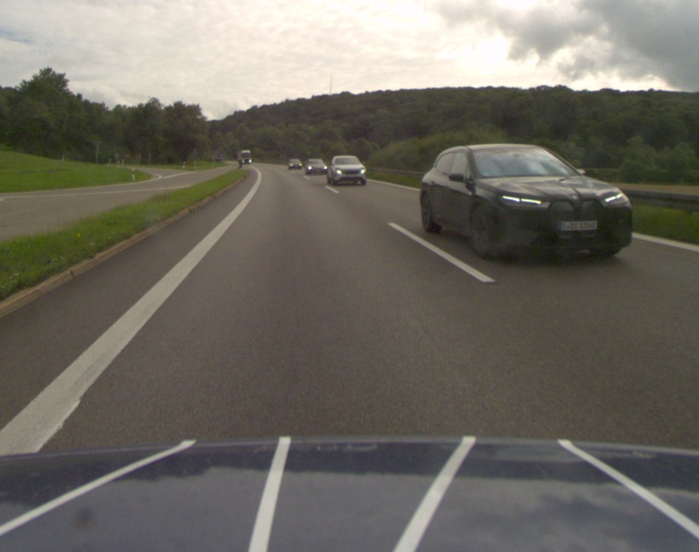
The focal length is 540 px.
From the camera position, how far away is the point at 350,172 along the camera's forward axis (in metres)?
32.3

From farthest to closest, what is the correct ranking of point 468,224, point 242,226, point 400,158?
point 400,158
point 242,226
point 468,224

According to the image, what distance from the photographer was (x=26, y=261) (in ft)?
23.5

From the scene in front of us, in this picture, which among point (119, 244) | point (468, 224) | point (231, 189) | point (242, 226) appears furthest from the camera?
point (231, 189)

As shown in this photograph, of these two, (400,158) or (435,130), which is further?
(400,158)

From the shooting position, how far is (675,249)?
974cm

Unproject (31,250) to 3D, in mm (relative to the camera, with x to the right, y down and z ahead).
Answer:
(-4893, -345, 7946)

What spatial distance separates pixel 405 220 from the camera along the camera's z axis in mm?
13707

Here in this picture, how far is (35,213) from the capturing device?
16.3 m

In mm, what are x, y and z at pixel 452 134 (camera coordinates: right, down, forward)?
(5652, -7811, 30109)

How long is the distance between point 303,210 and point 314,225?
380 centimetres

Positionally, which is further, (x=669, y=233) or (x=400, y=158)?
(x=400, y=158)

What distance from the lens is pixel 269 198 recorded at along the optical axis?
22.4 metres

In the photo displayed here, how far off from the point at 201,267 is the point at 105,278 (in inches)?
59.3

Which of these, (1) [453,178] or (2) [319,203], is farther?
(2) [319,203]

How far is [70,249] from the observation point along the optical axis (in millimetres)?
8181

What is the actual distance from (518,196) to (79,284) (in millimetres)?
7449

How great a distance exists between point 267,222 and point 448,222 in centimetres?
572

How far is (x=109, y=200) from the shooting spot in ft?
71.2

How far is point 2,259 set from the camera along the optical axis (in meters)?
7.36

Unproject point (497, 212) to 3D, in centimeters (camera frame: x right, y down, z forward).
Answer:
(264, -121, 1029)

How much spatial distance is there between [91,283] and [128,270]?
817 mm

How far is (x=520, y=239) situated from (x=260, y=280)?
5562 millimetres
